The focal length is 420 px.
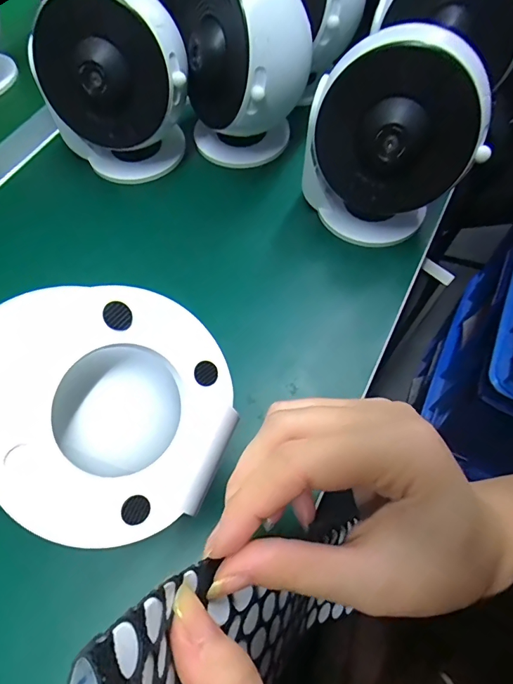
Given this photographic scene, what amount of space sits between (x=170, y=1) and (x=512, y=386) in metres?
0.48

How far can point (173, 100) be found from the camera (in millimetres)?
304

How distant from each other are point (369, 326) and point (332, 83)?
0.647ft

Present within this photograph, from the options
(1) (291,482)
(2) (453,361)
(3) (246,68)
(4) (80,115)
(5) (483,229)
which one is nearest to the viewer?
(1) (291,482)

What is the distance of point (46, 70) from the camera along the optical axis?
0.973 ft

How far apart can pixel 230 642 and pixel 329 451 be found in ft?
0.19

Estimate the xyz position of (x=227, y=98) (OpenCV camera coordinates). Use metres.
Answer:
(-0.022, -0.181, 0.310)

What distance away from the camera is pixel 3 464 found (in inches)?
4.74

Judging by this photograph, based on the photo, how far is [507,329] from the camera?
0.48m

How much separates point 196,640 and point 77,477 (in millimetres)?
60

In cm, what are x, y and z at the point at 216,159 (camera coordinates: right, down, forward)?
(-3.5, -16.0, 36.4)

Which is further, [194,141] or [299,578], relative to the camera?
[194,141]

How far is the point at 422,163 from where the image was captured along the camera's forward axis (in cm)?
26.1

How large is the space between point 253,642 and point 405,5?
38.9 centimetres

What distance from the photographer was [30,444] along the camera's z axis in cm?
12.5

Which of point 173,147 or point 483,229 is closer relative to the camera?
point 173,147

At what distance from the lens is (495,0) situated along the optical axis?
294 mm

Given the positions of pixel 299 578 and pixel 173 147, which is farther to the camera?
pixel 173 147

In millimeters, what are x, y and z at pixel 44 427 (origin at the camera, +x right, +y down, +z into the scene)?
(-65, 26, 128)

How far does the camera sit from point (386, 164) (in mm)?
259

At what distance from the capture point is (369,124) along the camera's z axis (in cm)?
25.5

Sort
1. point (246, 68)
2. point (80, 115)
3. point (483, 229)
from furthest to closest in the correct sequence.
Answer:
1. point (483, 229)
2. point (80, 115)
3. point (246, 68)
